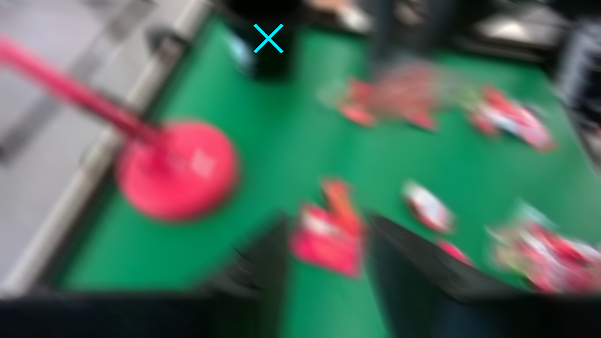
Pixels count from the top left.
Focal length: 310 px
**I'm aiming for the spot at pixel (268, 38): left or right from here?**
Aligning the TCP with the spot at pixel (268, 38) requires a shift to the left.

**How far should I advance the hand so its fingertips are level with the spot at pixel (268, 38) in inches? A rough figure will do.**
Only counting the approach direction, the spot at pixel (268, 38) is forward of the fingertip plane by 16 inches.

